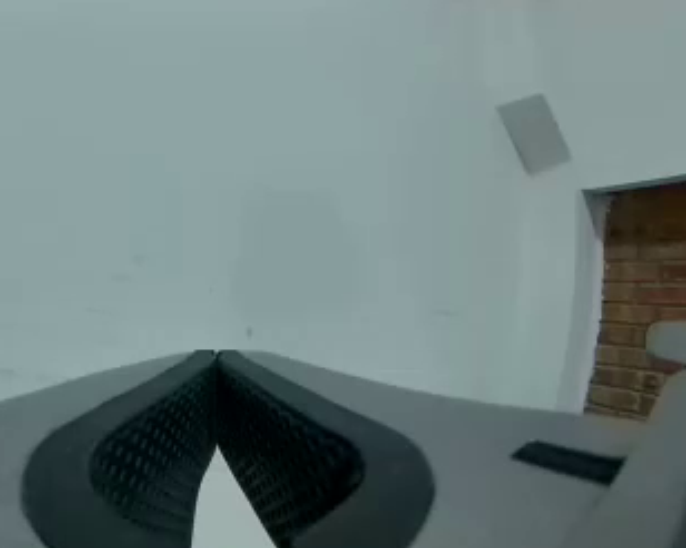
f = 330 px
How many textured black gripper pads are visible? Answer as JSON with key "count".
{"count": 2}
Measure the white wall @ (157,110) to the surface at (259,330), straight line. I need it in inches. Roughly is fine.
15 in.
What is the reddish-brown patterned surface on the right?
A brick wall
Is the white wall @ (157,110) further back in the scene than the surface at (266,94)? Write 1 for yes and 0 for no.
0
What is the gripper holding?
Nothing
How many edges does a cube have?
Twelve
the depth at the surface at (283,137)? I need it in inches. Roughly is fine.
21 in.
